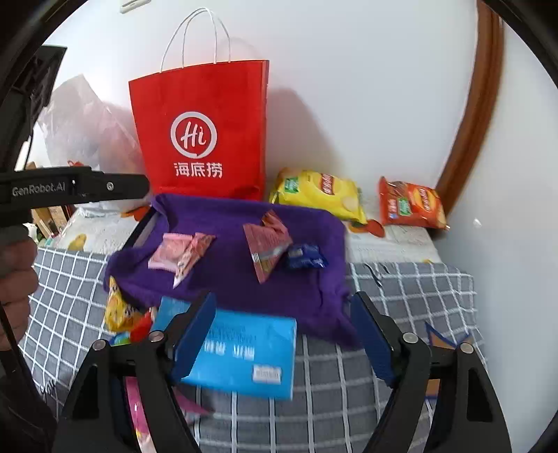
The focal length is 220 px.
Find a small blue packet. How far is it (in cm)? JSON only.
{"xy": [305, 256], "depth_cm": 31.3}
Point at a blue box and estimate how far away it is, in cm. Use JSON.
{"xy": [241, 352], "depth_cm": 17.9}
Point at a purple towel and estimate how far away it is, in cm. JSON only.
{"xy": [227, 279], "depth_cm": 29.5}
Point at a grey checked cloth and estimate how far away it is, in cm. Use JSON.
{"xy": [401, 296], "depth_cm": 29.4}
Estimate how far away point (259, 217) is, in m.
0.379
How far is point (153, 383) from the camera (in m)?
0.046
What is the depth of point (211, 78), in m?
0.225
